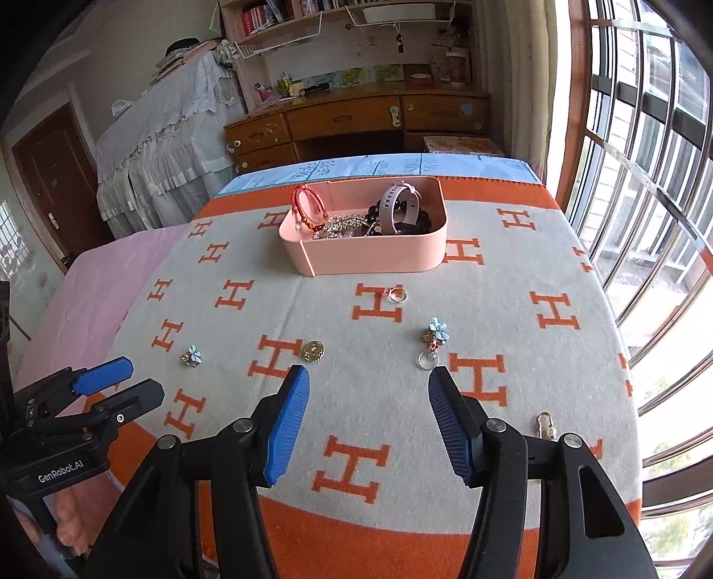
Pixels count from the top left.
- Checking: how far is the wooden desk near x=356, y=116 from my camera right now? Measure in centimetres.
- 92.2 cm
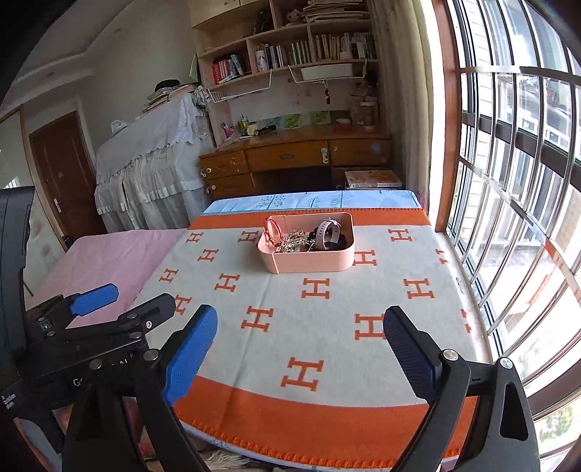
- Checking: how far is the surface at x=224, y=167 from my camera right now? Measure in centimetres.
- 130.3 cm
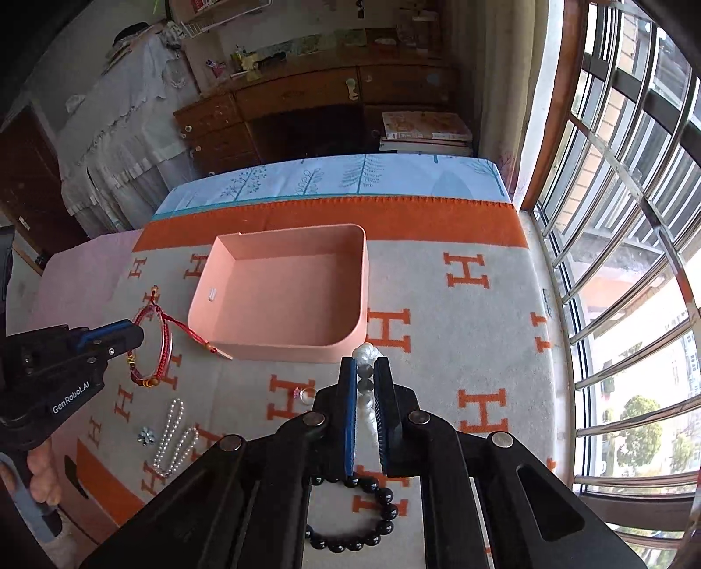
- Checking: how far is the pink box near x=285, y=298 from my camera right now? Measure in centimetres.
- 28.3 cm
